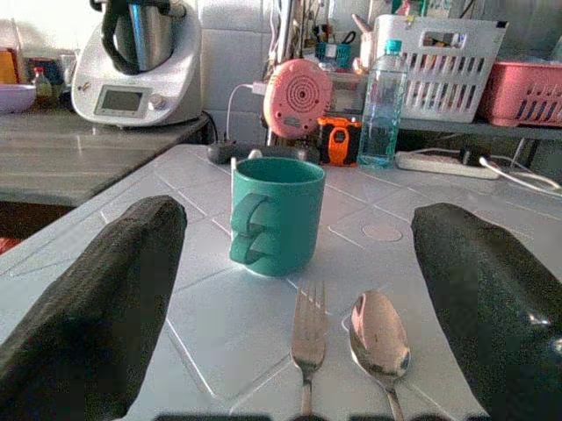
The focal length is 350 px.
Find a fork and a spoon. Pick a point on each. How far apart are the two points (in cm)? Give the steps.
Fork: pixel (311, 322), depth ≈ 26.1 cm
Spoon: pixel (378, 333), depth ≈ 24.3 cm
Offset across the image ≈ 4.4 cm
Depth offset = 26.1 - 24.3 = 1.8 cm
Distance = sqrt(offset across the image^2 + depth offset^2) = sqrt(4.4^2 + 1.8^2) = 4.8 cm
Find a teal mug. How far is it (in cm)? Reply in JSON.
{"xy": [277, 192], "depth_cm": 27.0}
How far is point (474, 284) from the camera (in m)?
0.072
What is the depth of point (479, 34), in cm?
65.2
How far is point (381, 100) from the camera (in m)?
0.634
